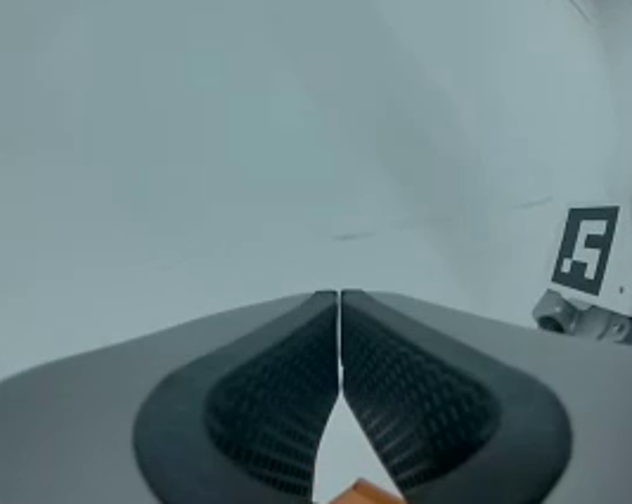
What distance is the spot at pixel <389, 259> from the camera at? Roughly is fine. The camera is 27 in from the spot at pixel <389, 259>.
Which of the two, the spot at pixel <349, 169> or the spot at pixel <526, 114>, is further from the camera? The spot at pixel <526, 114> is the more distant one.
Camera-to-spot at pixel <540, 252> range? Roughly is fine. Its depth is about 44 in.
depth from camera for the spot at pixel <623, 178>
Roughly is fine. Estimated at 78 in.
Looking at this photo, what's the depth of the spot at pixel <450, 223>? Roughly is fine. That's 31 in.
Let me know the depth of the spot at pixel <365, 27>. Roughly is fine. Looks like 23 in.
